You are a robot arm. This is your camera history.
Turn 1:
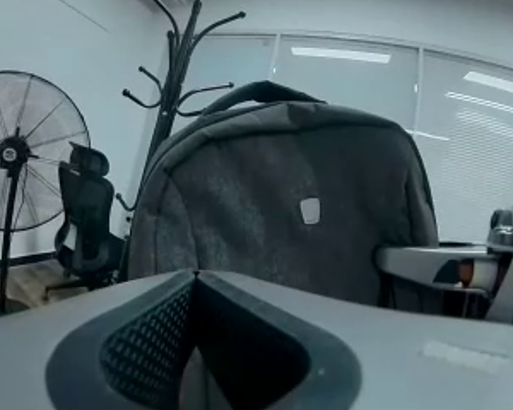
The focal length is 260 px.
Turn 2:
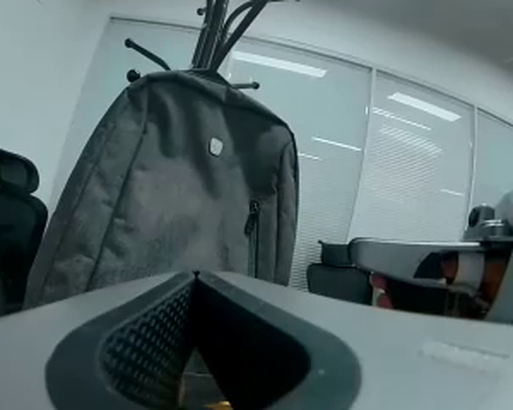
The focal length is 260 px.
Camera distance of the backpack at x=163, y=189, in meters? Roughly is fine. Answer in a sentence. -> The camera is 0.28 metres from the backpack at x=163, y=189.
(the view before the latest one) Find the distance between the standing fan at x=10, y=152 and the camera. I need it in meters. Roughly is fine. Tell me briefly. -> About 0.79 metres from the camera.
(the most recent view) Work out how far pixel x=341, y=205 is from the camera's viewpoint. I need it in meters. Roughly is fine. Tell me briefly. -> Roughly 1.77 metres from the viewpoint.
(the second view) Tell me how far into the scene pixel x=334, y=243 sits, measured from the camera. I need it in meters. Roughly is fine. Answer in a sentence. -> Pixel x=334, y=243 sits about 1.77 metres away.
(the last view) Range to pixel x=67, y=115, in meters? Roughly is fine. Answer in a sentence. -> I'd say 1.47 metres.
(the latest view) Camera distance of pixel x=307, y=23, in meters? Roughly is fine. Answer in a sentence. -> The camera is 1.66 metres from pixel x=307, y=23.
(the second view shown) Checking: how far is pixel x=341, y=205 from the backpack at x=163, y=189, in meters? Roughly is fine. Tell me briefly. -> About 1.63 metres apart.
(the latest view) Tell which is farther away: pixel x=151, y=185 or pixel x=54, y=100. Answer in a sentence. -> Pixel x=54, y=100 is further.
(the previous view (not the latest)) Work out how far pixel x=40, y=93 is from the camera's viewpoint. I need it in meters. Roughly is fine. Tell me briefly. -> About 0.81 metres from the camera.
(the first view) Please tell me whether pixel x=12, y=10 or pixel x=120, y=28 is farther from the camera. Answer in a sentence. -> It's pixel x=120, y=28.
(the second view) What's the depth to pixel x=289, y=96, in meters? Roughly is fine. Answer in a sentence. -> It's roughly 1.69 metres from the lens.
